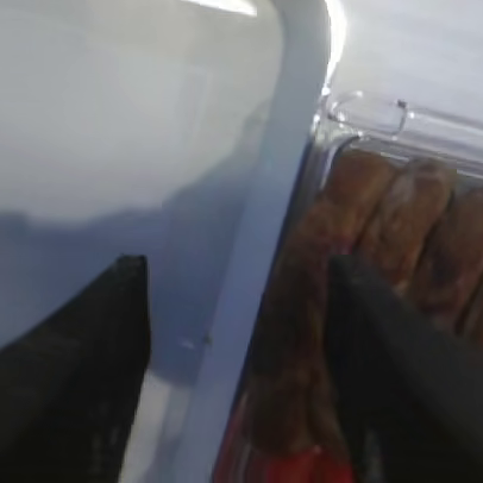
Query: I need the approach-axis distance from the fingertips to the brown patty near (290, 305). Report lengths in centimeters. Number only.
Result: 1.9
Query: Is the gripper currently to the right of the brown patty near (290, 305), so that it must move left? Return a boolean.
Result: False
